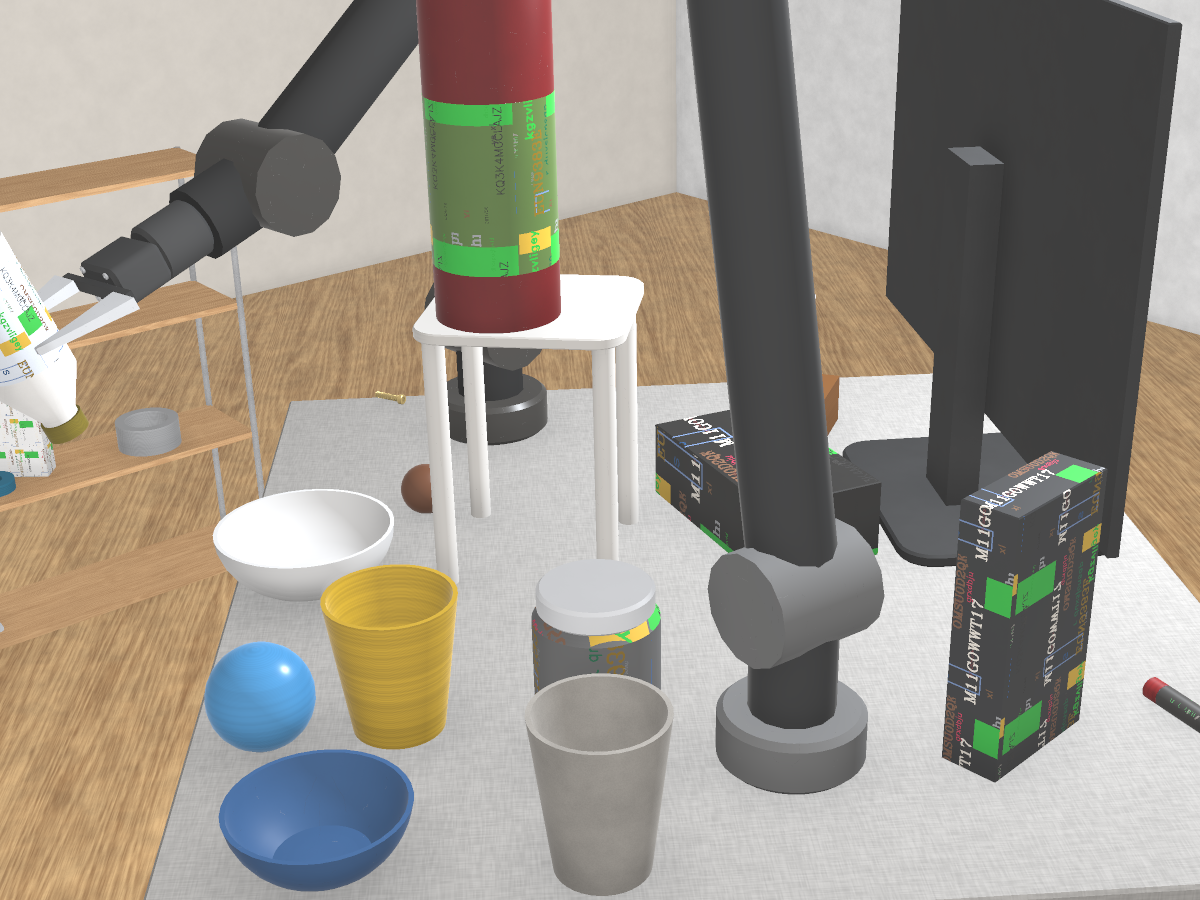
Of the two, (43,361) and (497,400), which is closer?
(43,361)

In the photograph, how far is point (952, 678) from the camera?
3.129 feet

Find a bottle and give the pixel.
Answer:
(29,370)

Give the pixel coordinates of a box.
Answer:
(1021,612)

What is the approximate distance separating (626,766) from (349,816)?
0.623 ft

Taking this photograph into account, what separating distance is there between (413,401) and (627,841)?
29.30 inches

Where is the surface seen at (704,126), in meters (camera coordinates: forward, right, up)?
(0.864, 0.055, 0.171)

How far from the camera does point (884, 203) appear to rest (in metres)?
4.710

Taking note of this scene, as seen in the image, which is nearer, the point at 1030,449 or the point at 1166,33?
the point at 1166,33

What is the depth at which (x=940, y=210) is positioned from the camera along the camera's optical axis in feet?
4.369

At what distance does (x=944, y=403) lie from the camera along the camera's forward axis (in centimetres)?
126.3

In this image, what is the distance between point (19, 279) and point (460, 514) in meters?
0.386

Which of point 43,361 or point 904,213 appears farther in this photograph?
point 904,213

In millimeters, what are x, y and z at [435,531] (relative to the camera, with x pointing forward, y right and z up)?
(1177, -119, -59)

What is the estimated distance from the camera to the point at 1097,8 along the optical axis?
0.992 m

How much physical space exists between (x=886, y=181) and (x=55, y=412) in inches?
150.33

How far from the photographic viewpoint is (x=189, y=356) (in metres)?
4.037

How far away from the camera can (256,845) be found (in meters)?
0.896

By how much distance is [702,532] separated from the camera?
4.145 ft
